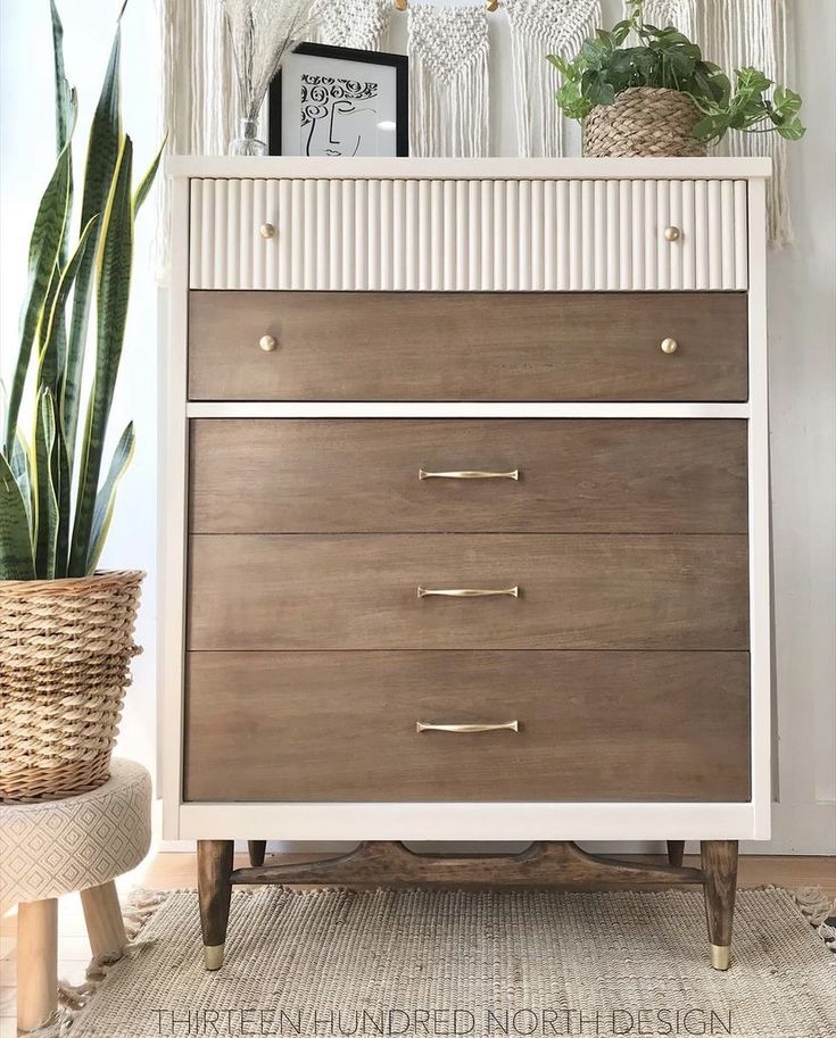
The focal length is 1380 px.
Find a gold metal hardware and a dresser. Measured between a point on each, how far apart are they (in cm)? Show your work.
Gold metal hardware: at (468, 728), depth: about 201.8 cm
Dresser: at (468, 522), depth: about 203.7 cm
Offset across the image: about 30.1 cm
Depth offset = 203.7 - 201.8 = 1.9 cm
Total distance = sqrt(offset across the image^2 + depth offset^2) = sqrt(30.1^2 + 1.9^2) = 30.2 cm
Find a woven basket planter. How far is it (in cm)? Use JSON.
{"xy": [643, 125], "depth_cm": 215.1}
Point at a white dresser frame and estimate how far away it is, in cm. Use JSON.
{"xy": [461, 816], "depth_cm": 201.3}
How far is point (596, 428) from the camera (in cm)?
203.8
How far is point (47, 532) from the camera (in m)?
2.11
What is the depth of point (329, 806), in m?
2.01
